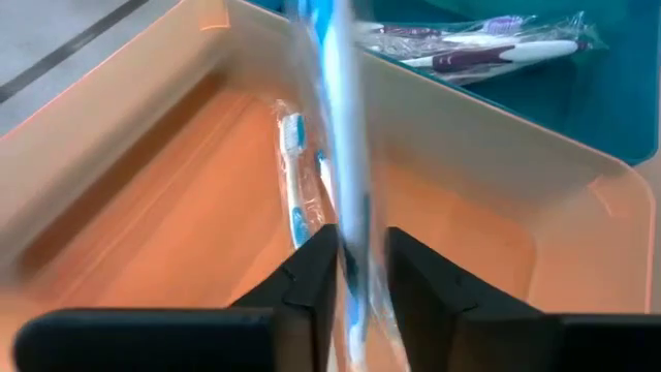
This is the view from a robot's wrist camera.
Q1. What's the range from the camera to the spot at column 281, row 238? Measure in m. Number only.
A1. 0.193

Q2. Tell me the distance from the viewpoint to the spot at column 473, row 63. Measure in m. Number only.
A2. 0.249

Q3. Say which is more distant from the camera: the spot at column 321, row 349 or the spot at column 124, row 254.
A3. spot at column 124, row 254

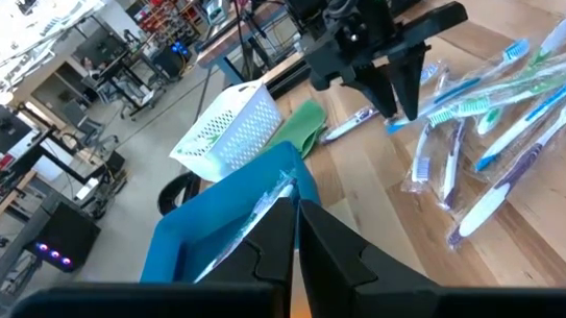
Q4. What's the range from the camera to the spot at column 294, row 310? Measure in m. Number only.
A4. 0.339

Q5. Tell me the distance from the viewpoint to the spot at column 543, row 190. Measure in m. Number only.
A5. 0.285

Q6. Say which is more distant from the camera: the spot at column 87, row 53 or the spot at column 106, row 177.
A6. spot at column 87, row 53

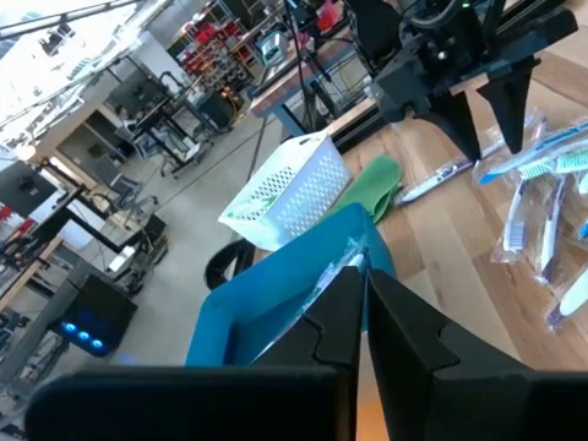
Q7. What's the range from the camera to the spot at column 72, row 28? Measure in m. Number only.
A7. 5.118

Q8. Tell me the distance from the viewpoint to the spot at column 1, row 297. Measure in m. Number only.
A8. 3.167

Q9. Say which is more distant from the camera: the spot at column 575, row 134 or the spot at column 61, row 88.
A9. spot at column 61, row 88

